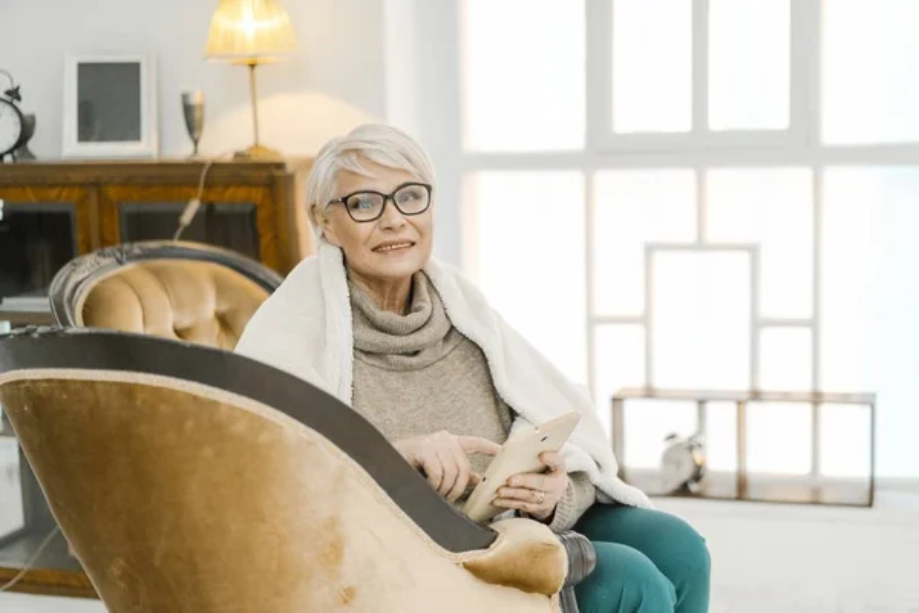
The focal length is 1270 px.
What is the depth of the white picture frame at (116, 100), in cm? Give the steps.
Edges: (110, 54), (110, 157)
Real size ~ 27.7 cm
Size in the image = 157 - 54 = 103 px
Depth = focal length * real size / size in the image = 1270 * 27.7 / 103 = 341.5 cm
